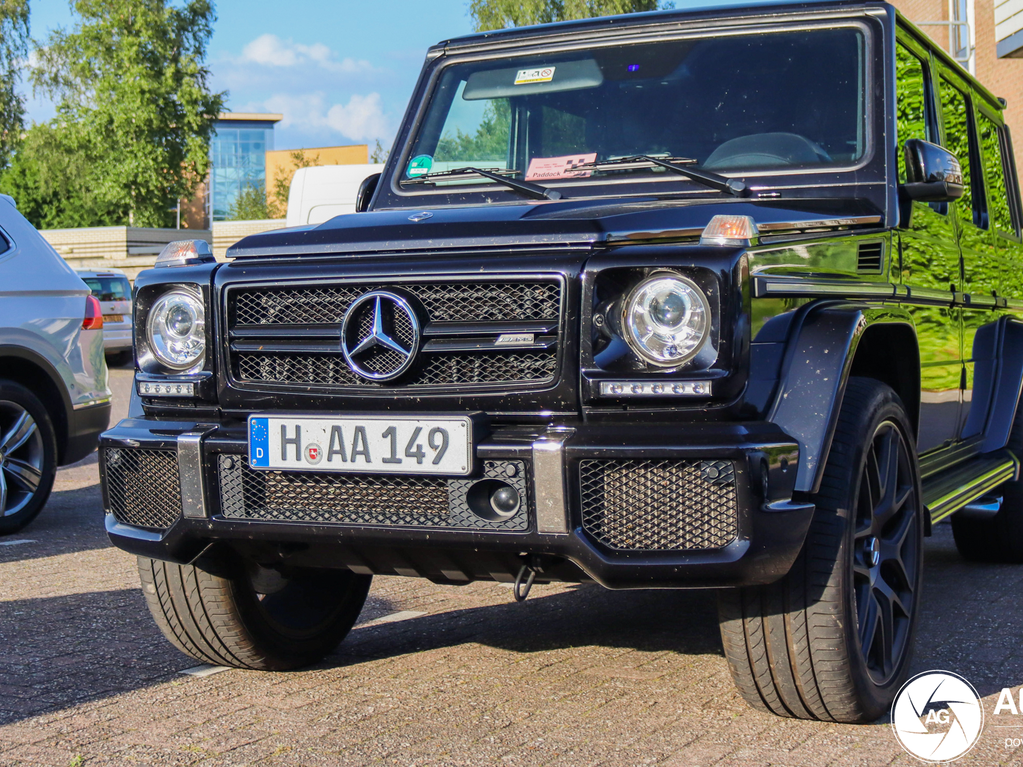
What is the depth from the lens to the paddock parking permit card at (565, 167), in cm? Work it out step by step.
Opposite edges: (527, 168), (594, 162)
Actual size across the view: about 22.5 cm
Size in the image = sqrt((594 - 527)^2 + (168 - 162)^2) = 67 px
Focal length: about 1330 px
Depth = focal length * actual size / size in the image = 1330 * 22.5 / 67 = 446.6 cm
